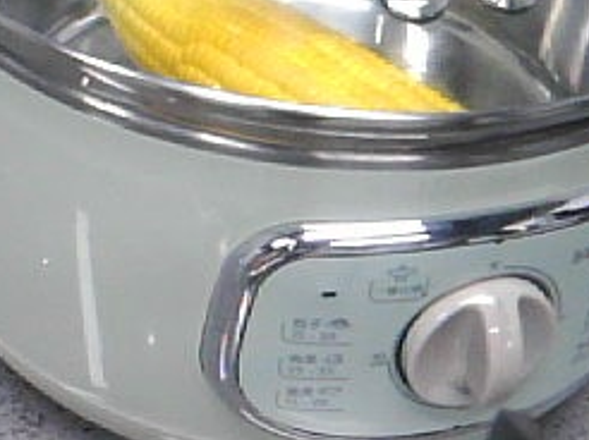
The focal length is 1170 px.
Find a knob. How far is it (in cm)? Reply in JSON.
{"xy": [475, 345], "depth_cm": 27.6}
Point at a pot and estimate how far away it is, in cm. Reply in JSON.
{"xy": [252, 280], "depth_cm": 26.7}
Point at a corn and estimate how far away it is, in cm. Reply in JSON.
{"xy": [192, 25], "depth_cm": 36.0}
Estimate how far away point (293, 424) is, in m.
0.29
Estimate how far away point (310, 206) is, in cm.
25.7
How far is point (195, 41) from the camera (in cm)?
35.9
